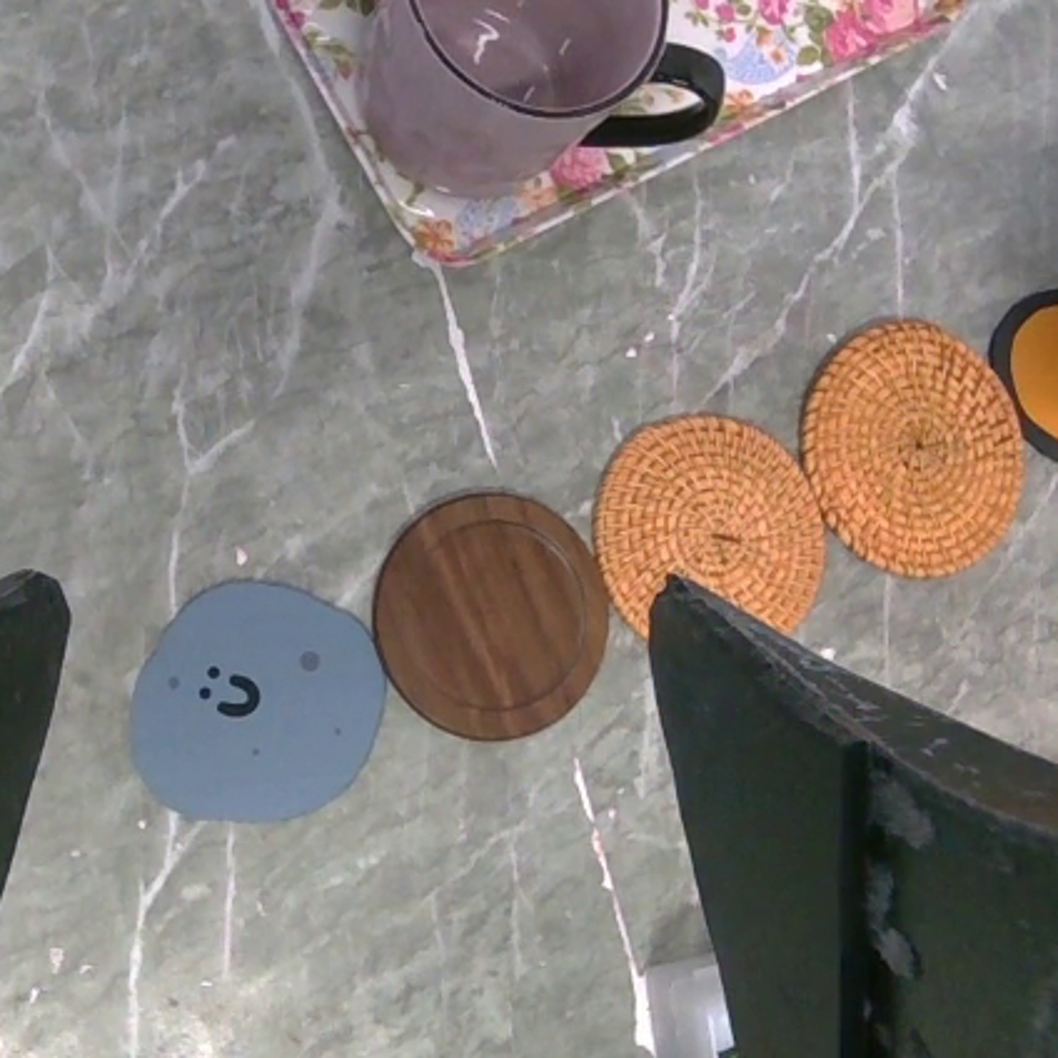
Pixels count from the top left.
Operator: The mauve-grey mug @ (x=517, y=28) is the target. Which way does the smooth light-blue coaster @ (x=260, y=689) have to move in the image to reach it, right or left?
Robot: Right
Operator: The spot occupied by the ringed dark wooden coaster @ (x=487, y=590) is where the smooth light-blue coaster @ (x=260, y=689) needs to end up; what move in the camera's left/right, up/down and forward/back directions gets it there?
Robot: Right 8.1cm, up 3.2cm, forward 2.0cm
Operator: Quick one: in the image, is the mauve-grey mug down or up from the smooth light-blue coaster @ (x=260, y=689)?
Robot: Up
